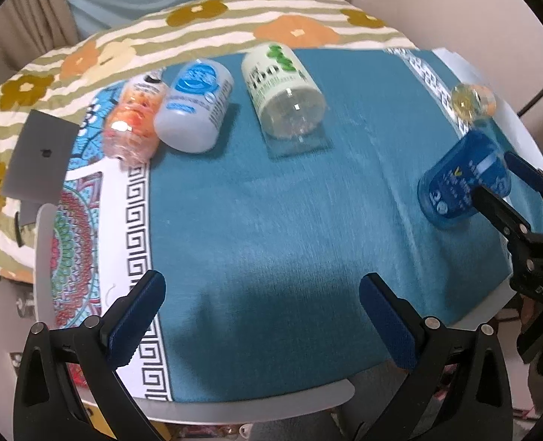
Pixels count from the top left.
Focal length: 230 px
What depth does the camera see the point at (193, 327) at, in centimetres? About 16.2 centimetres from the camera.
What depth would a depth sensor at the camera report for the orange cup @ (133, 126), in centimetres? About 16.0 centimetres from the camera.
the camera and the point at (146, 198) more than 10 centimetres apart? yes
Find the distance between the point at (295, 379) and the camera. Report lengths in centimetres. The point at (295, 379) sits about 14.9 centimetres away.
Which would the camera see as farther away: the point at (142, 185) or the point at (187, 72)? I think the point at (142, 185).
How much distance lies between the point at (295, 379) and the orange cup @ (133, 126), point to point, in centimetres? My estimate is 24.7 centimetres.
Does the gap between the lens and the point at (206, 52) exceed 100 centimetres? no
